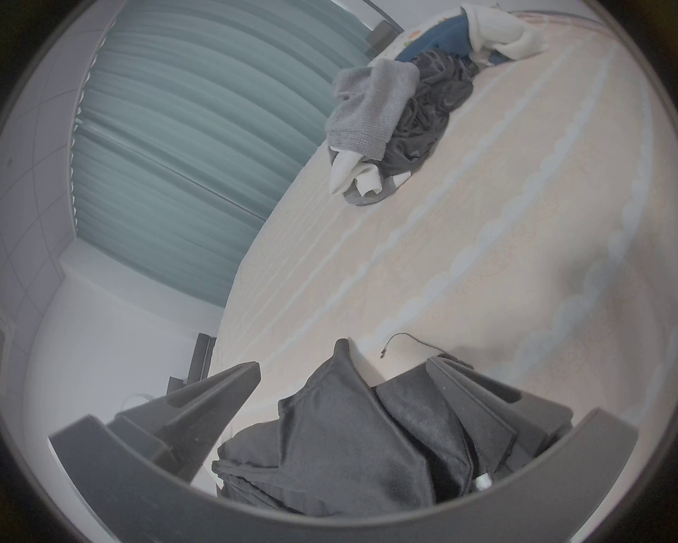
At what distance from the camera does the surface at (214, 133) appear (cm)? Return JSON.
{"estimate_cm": 97.2}
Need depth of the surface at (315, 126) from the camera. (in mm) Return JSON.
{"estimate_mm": 1090}
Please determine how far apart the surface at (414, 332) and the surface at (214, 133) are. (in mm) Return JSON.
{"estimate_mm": 1665}
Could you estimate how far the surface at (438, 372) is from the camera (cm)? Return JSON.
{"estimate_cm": 7.2}
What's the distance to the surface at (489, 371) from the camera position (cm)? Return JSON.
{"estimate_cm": 8.1}
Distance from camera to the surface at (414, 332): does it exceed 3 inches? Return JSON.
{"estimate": true}
